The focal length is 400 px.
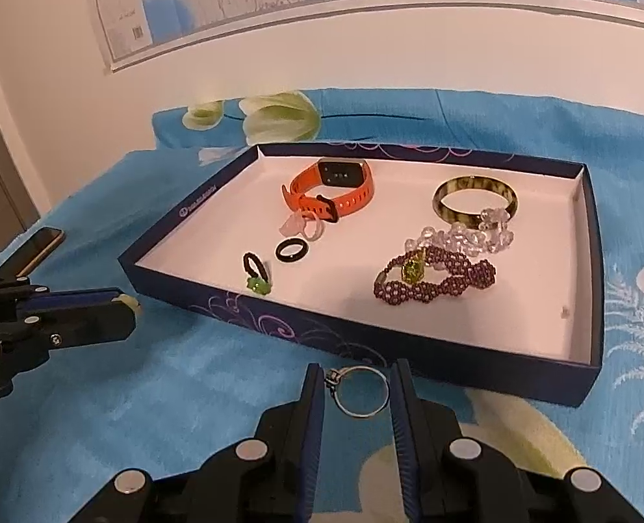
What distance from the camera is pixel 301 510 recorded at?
0.07 metres

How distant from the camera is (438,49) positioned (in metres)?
0.35

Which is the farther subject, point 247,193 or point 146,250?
point 247,193

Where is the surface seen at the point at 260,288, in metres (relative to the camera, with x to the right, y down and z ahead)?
(-0.037, 0.016, 0.241)

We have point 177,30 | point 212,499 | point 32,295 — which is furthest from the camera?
point 177,30

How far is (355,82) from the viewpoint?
421 millimetres

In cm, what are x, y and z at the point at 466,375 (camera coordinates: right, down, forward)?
(6.3, 4.9, 16.0)

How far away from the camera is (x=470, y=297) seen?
0.21 meters

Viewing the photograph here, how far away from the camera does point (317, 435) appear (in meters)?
0.09

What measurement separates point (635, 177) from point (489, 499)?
365 millimetres

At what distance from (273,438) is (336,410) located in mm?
94

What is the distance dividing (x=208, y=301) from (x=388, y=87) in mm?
311

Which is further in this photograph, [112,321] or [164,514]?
[112,321]

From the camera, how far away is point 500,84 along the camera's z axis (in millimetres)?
341

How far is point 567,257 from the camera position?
0.702 ft

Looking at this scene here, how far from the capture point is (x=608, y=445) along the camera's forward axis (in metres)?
0.12

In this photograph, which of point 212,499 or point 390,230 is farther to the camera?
point 390,230

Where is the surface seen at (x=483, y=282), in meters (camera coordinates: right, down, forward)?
(0.090, 0.011, 0.209)

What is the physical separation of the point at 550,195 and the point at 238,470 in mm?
283

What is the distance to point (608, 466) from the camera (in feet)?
0.38

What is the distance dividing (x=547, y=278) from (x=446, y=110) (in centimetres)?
22.6

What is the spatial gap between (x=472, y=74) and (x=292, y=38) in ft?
0.70

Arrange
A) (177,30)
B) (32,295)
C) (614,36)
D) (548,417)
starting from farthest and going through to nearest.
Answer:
(177,30) > (614,36) > (32,295) > (548,417)
